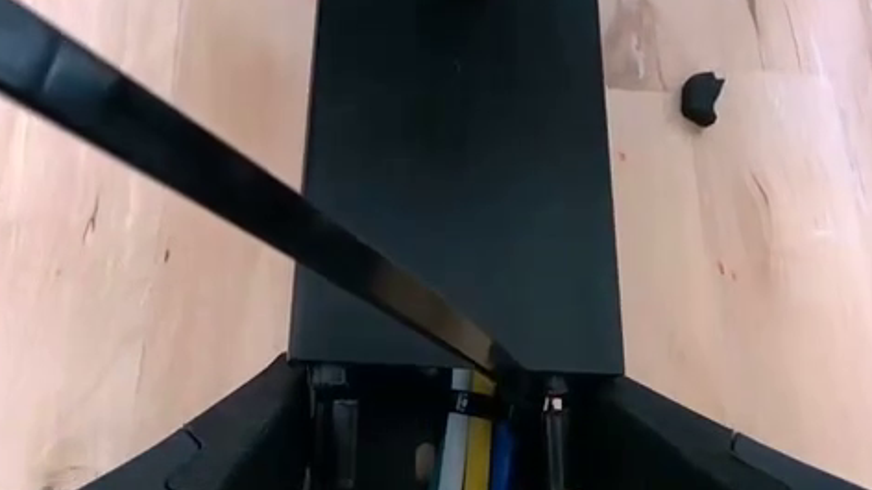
wrist view, fingers at the black ziptie strap at x=165, y=150, up or down? Answer: up
Relative to the TCP, is the black ziptie strap at x=165, y=150 off to the right? Answer: nope
